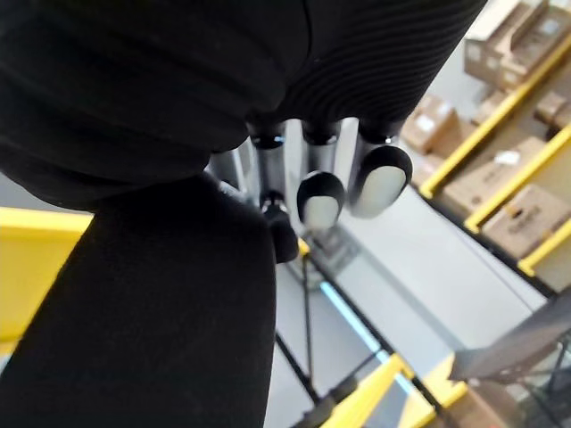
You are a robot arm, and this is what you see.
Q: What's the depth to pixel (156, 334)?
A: ~6.1 centimetres
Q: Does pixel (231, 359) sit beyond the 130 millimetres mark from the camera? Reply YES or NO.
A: NO
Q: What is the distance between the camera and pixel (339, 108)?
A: ~8.4 centimetres
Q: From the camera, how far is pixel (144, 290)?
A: ~6.3 centimetres
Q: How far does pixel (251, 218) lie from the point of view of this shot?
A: ~8.4 centimetres
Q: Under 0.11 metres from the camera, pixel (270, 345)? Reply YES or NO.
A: YES
